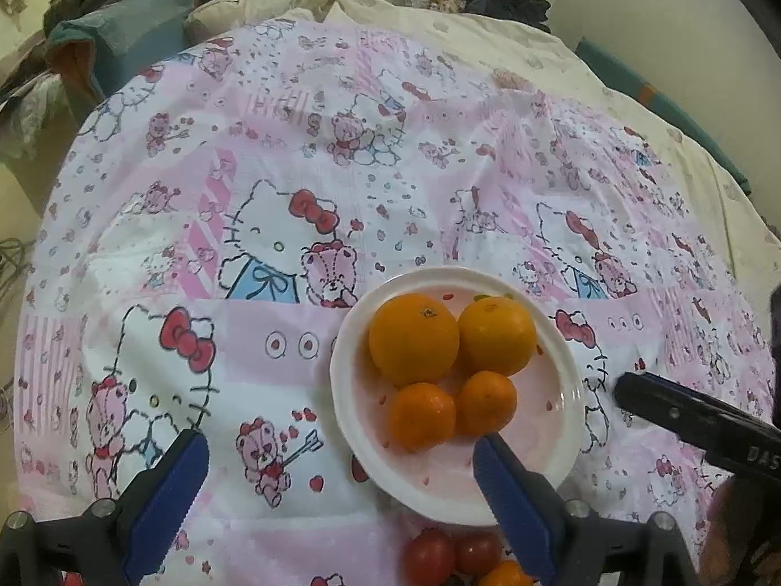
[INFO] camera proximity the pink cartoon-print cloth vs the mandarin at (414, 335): The mandarin.
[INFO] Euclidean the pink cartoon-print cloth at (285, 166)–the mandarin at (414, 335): 22.0 cm.
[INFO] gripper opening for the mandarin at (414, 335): 6.0 cm.
